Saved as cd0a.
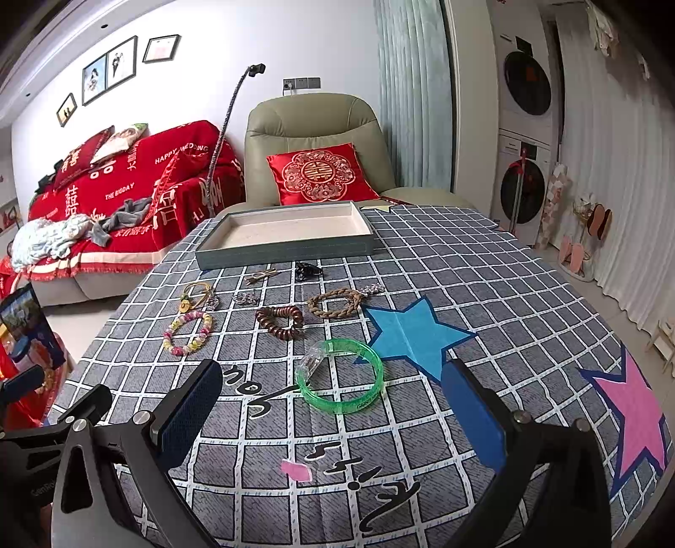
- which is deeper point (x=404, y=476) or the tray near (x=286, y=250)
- the tray near (x=286, y=250)
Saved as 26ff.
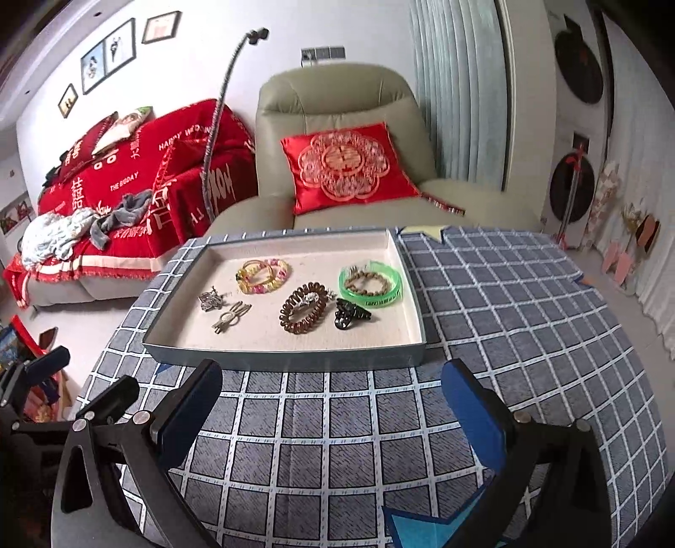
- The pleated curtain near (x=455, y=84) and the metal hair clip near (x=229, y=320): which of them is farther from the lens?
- the pleated curtain
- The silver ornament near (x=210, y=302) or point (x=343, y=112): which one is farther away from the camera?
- point (x=343, y=112)
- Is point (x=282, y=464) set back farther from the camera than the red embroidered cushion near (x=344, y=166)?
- no
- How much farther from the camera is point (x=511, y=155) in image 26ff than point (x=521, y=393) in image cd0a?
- 54.9 centimeters
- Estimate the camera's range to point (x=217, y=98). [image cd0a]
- about 134.2 centimeters
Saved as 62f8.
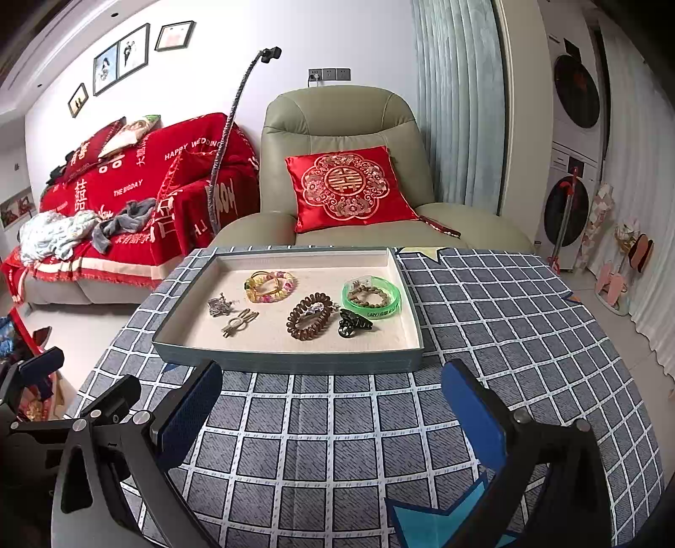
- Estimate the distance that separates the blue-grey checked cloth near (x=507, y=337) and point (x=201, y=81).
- about 200.9 centimeters
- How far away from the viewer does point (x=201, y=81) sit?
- about 115.9 centimeters
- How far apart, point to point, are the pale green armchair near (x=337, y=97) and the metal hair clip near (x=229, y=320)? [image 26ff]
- about 105.6 centimeters
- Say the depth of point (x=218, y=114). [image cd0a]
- about 141.2 centimeters
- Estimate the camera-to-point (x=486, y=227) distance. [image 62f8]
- about 69.4 centimeters
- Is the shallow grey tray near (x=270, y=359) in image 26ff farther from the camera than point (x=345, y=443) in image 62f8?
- yes
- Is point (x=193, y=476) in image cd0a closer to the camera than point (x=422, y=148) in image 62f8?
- yes
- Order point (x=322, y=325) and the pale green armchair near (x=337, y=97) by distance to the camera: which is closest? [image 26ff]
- point (x=322, y=325)
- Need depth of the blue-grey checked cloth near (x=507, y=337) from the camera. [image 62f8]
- about 26.5 centimeters
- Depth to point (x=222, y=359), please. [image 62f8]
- about 23.8 centimeters
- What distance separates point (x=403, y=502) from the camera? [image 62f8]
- about 13.8 centimeters
